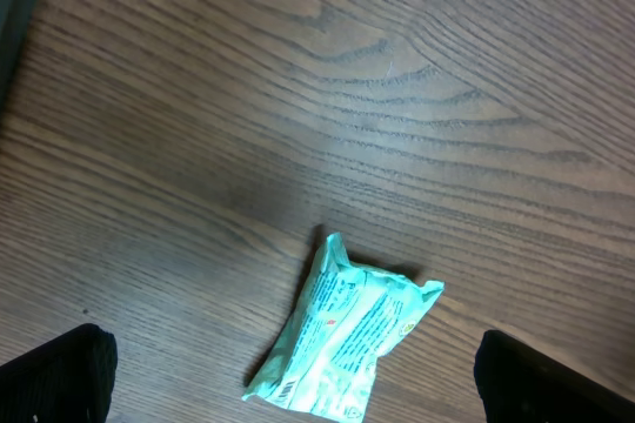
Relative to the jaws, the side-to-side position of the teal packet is 1.6 inches right.
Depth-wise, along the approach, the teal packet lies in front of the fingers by 3.8 inches.
